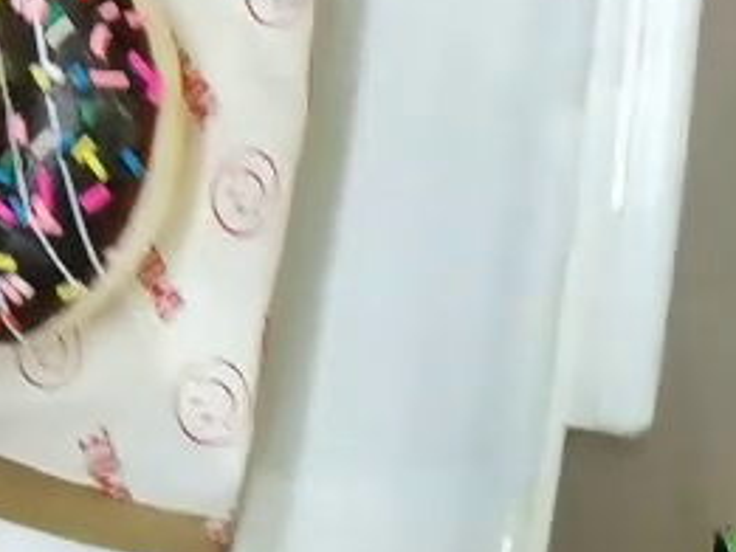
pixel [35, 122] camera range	0.18 m.
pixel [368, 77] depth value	0.20 m.
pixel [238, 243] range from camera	0.21 m.
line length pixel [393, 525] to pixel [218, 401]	0.04 m.
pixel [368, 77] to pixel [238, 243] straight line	0.04 m.
